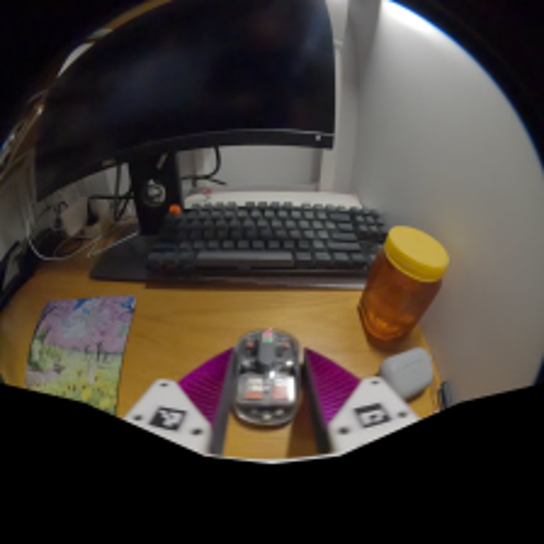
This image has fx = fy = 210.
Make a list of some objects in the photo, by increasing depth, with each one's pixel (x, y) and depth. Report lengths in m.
gray earbud case: [409, 372]; 0.155 m
amber jar with yellow lid: [406, 275]; 0.165 m
black keyboard: [205, 239]; 0.277 m

